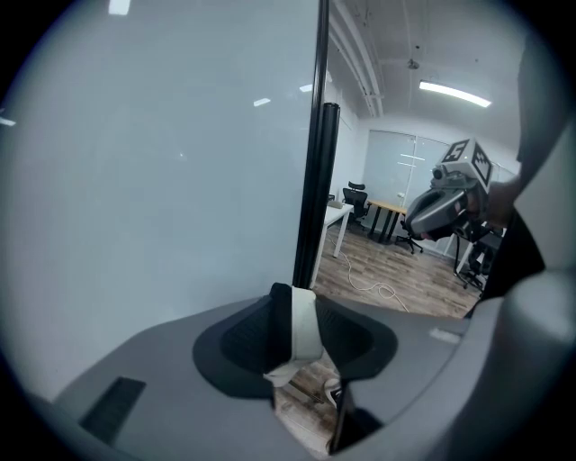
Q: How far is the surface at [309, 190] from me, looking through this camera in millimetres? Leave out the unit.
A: 141
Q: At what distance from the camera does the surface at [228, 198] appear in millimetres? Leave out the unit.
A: 73
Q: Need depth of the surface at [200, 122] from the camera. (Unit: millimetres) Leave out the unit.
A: 46
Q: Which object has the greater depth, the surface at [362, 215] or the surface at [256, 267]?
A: surface at [362, 215]
